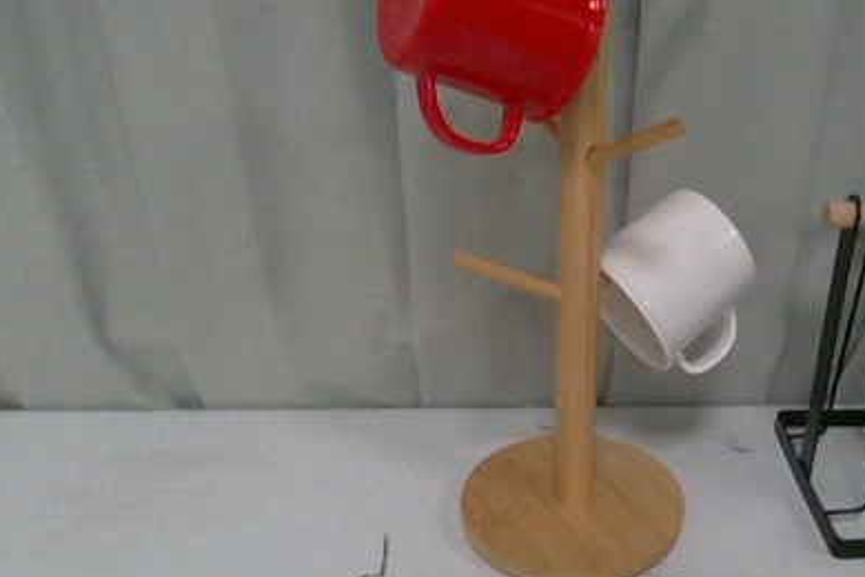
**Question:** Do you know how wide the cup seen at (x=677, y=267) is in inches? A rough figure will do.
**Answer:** 3 inches wide.

